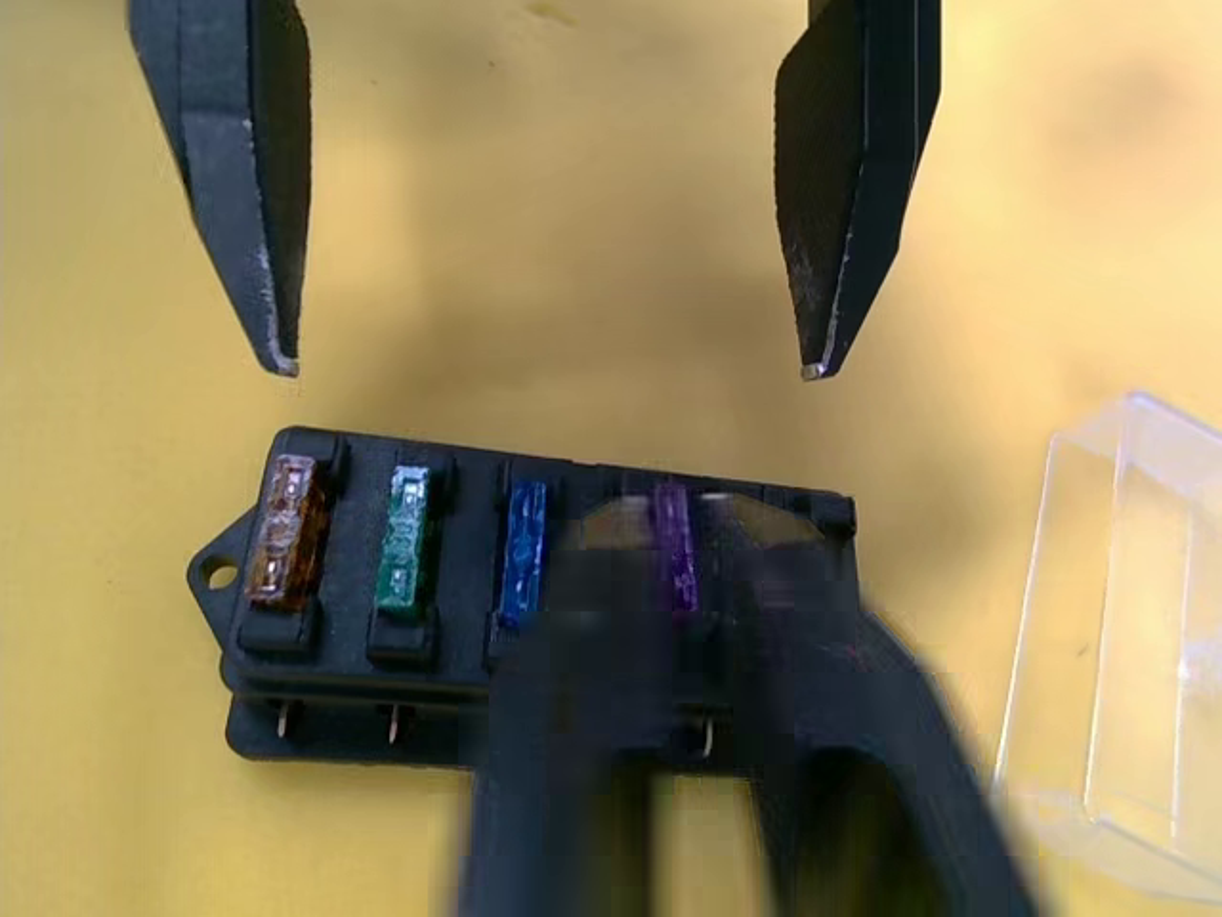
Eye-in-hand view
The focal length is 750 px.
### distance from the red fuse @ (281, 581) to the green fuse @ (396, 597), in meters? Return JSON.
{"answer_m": 0.015}

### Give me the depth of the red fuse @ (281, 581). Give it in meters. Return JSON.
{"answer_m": 0.099}

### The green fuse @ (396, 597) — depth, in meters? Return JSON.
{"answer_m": 0.101}

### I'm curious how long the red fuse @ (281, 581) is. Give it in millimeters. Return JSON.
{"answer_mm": 21}

